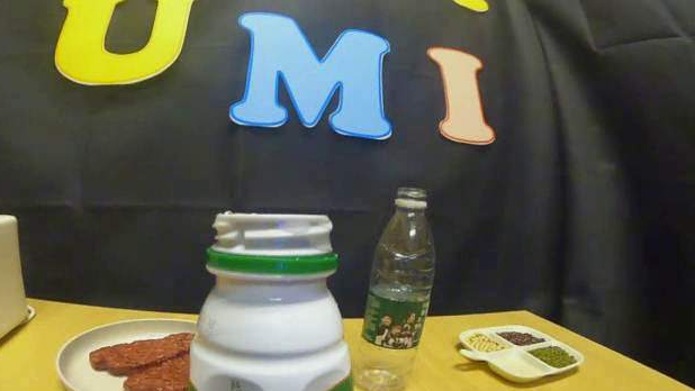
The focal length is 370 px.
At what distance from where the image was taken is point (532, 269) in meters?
0.83

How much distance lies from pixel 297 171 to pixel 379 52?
1.248 feet

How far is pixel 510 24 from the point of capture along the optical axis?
955 millimetres

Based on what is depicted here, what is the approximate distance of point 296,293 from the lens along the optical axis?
0.290 ft

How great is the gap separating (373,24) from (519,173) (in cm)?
53.5

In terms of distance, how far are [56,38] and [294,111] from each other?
53.2 centimetres

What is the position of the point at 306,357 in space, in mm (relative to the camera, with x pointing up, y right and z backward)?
(-46, -9, -83)

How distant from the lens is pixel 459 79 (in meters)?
0.85

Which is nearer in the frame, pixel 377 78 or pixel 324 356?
pixel 324 356

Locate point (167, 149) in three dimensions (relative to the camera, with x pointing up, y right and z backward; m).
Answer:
(0.102, -0.309, -0.591)

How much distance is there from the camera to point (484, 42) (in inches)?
36.08

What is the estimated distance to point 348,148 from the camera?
0.72m

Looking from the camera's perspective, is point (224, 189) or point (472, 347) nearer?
point (472, 347)

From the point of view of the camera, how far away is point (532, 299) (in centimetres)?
82.4

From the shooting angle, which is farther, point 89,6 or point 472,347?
point 89,6

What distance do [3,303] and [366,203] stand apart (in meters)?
0.63

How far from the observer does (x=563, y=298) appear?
2.625 feet

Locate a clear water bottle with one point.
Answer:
(397, 293)

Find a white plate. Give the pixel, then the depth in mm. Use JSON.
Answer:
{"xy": [93, 376], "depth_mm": 204}
